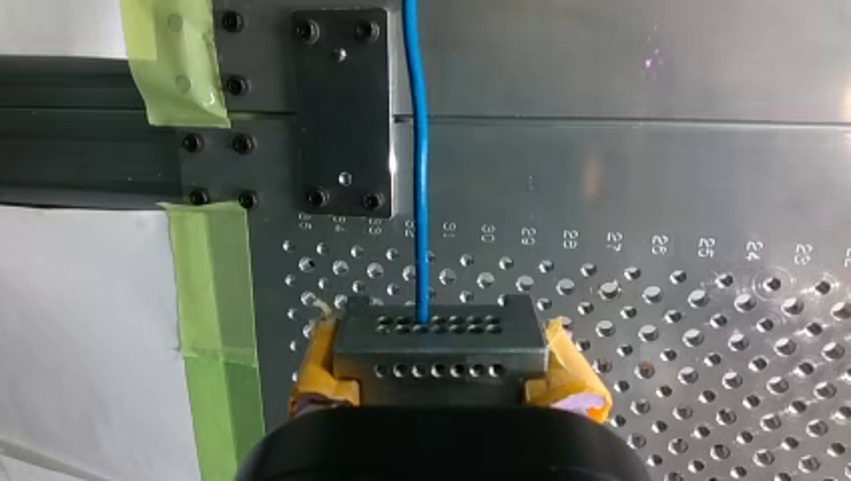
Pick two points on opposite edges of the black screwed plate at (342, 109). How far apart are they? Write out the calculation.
Physical size ~ 5.0 cm
Edge pixels: (296, 115), (391, 112)
Apparent size = sqrt((391 - 296)**2 + (115 - 112)**2) = 95 px
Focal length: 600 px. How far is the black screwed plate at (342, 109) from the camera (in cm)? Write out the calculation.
Depth = focal length * physical size / apparent size = 600 * 5.0 / 95 = 31.6 cm
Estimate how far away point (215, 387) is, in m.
0.374
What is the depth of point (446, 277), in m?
0.319
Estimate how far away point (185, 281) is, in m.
0.356
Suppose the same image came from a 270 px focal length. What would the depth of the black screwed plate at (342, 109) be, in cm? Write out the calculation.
Depth = focal length * physical size / apparent size = 270 * 5.0 / 95 = 14.2 cm
